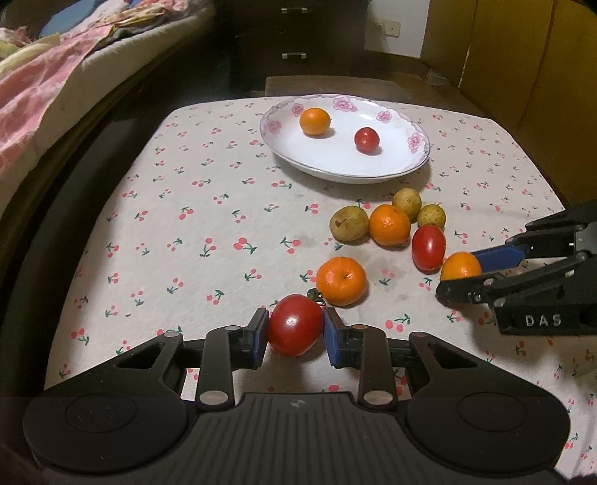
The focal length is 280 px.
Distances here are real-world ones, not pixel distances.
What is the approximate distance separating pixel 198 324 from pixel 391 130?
0.304 metres

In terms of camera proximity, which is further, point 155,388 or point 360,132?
point 360,132

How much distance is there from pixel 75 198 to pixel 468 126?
0.548m

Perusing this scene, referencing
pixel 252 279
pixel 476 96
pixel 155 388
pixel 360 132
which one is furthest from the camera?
pixel 476 96

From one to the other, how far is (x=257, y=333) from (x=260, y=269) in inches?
3.82

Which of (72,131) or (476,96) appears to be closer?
(72,131)

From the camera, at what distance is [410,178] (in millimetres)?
279

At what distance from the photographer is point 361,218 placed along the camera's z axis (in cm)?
20.8

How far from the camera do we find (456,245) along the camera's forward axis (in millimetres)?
225

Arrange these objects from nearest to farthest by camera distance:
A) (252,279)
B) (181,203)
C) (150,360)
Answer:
(150,360)
(252,279)
(181,203)

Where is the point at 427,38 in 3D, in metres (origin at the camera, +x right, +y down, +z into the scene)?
(0.691, -1.128, 1.029)

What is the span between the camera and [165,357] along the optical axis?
7.8 centimetres

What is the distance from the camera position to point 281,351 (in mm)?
141

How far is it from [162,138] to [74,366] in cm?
30.0

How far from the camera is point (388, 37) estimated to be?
1.102 meters

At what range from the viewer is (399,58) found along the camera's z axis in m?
1.191

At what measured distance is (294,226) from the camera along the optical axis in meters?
0.234

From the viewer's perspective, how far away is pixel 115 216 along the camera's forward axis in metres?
0.235

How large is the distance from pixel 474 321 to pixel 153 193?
1.042 feet

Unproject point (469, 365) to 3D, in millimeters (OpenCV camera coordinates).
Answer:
(54, 36, 70)

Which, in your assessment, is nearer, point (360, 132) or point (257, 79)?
point (360, 132)

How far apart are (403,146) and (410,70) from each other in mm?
1404

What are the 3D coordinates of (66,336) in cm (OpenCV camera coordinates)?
(-18.6, 6.9, 15.9)
